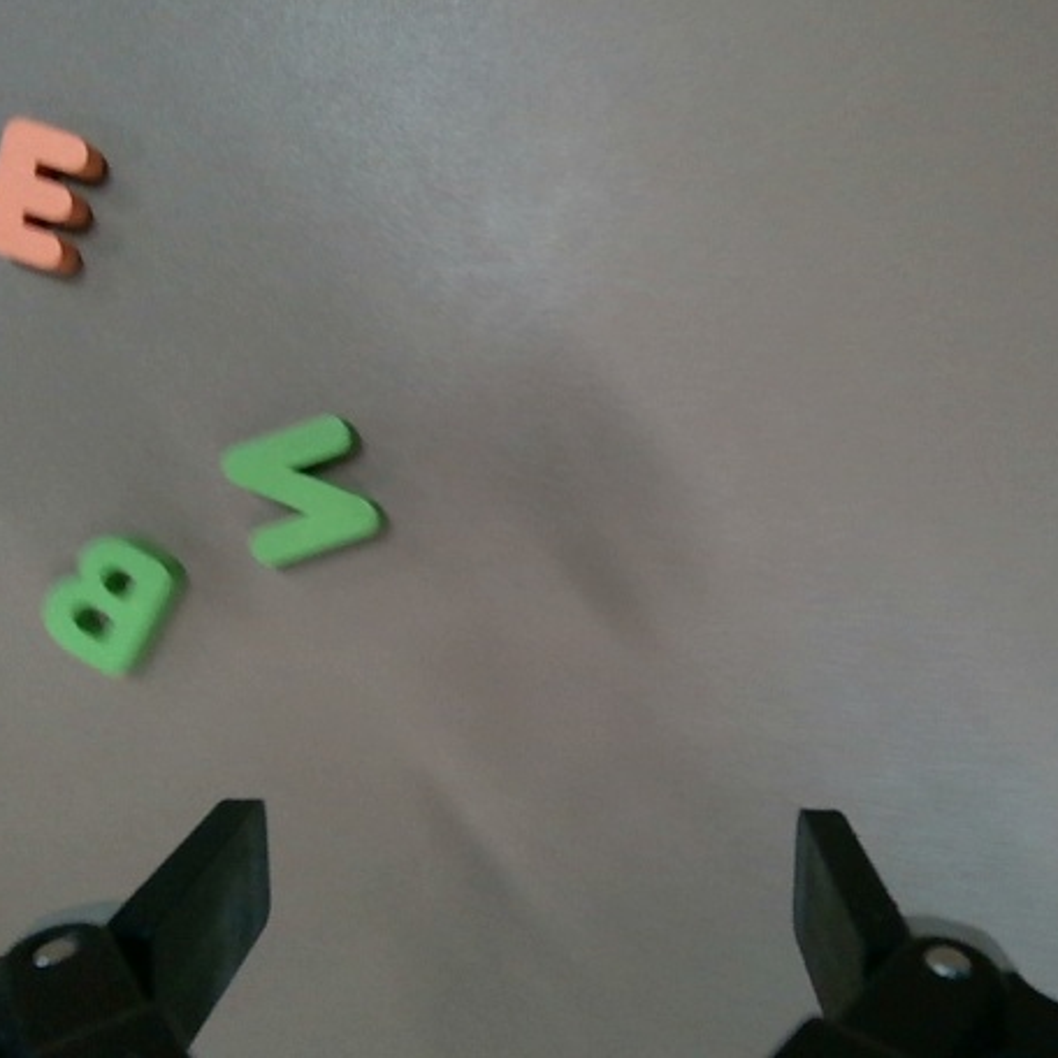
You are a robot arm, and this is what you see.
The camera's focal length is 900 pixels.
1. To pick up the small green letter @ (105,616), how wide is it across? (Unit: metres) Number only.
0.024
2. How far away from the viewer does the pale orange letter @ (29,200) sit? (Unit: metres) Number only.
0.211
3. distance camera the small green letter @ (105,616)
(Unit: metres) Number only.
0.226
